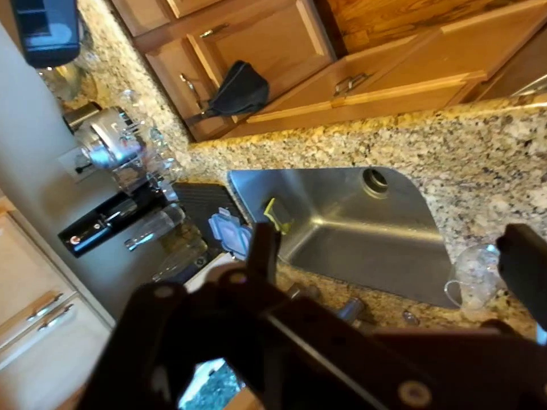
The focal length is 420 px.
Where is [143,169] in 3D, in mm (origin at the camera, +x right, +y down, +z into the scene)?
(-507, -141, 1706)

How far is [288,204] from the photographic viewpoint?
1464 mm

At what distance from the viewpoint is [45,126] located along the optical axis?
178.7cm

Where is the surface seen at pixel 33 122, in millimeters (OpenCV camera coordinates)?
(-946, -328, 1761)

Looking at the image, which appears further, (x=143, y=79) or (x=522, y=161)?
(x=143, y=79)

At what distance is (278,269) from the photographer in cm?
147.2

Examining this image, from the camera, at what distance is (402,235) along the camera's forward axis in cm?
121.3

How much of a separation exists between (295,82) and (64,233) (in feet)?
3.419

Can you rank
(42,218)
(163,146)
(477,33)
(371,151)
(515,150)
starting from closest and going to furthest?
(515,150) < (371,151) < (477,33) < (163,146) < (42,218)

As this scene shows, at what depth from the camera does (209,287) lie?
0.119m

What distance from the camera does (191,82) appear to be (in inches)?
56.66

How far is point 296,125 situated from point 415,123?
0.382 m

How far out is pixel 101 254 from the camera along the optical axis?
5.755ft

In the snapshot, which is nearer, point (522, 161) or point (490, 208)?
point (522, 161)

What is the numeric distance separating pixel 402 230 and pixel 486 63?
0.547m

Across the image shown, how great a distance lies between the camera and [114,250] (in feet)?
5.848

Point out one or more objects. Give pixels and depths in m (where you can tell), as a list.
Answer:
- clear jug [474, 275]
- sink [366, 257]: 1.238 m

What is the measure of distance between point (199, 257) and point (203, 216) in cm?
27.5
